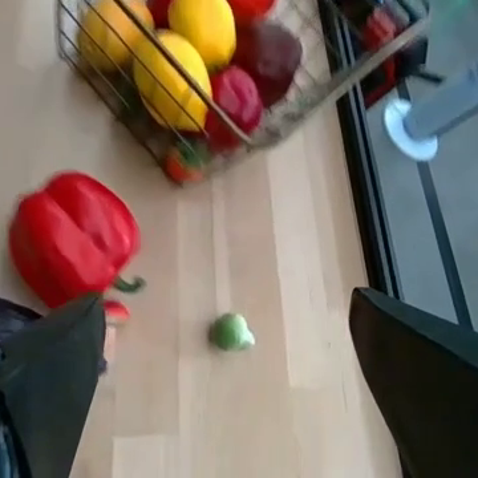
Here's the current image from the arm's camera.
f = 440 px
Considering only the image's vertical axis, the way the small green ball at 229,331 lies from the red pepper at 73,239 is down.
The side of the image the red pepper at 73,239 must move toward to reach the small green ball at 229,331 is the right.
